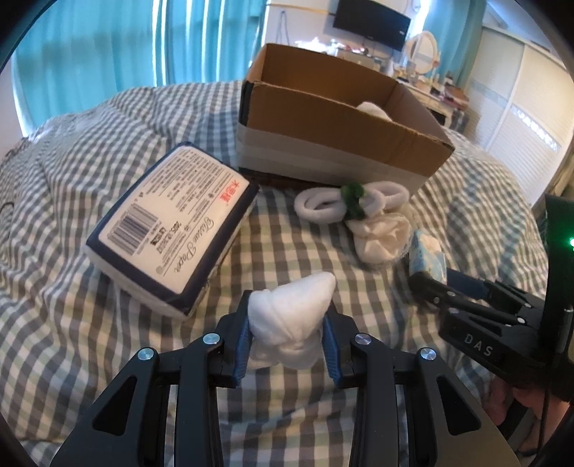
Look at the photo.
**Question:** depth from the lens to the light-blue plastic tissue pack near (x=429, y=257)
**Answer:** 17.8 centimeters

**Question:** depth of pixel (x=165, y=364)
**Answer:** 6.2 centimeters

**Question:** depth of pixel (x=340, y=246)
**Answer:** 20.0 centimeters

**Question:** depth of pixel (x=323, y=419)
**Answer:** 11.2 centimeters

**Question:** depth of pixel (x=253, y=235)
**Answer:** 19.4 centimeters

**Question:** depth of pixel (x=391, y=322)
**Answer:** 15.5 centimeters

